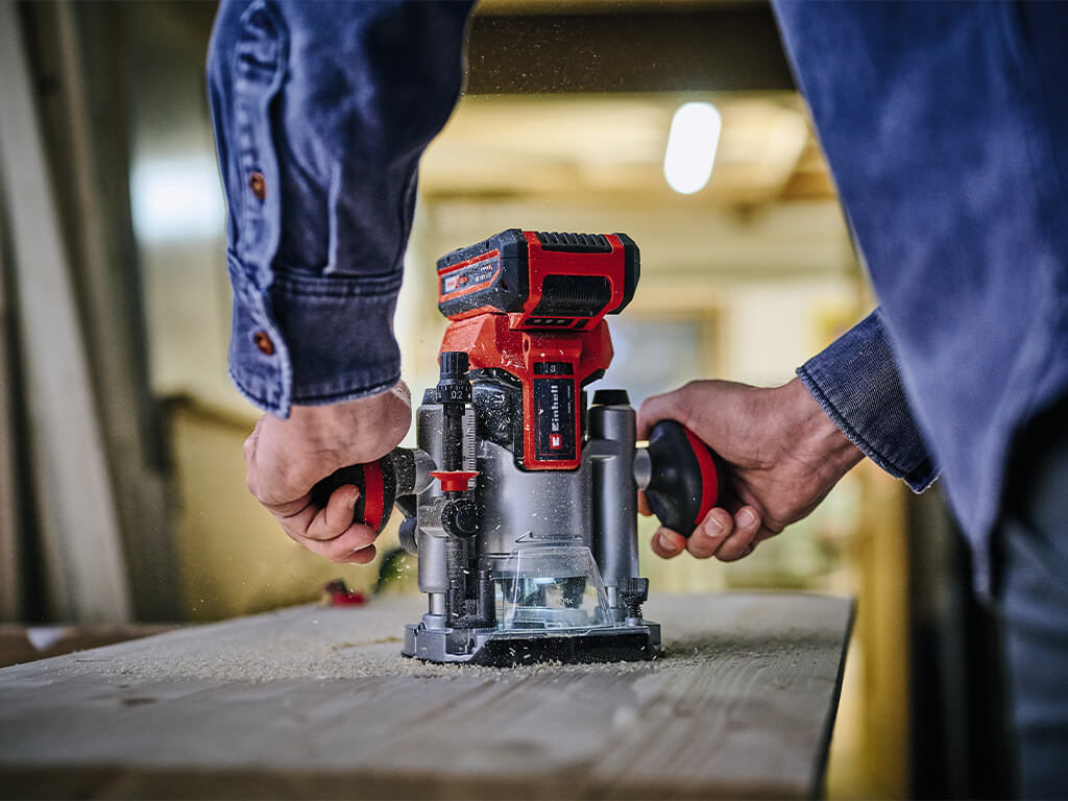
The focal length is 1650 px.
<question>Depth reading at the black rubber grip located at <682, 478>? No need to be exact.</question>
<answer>112 centimeters</answer>
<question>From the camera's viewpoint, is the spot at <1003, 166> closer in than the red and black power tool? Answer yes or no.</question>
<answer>yes</answer>
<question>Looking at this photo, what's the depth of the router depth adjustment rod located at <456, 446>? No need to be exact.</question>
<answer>104 centimeters</answer>
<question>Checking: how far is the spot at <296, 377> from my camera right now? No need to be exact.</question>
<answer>88 centimeters</answer>
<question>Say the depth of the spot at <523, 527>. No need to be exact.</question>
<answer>104 centimeters</answer>
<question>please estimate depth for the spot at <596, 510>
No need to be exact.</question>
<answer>108 centimeters</answer>
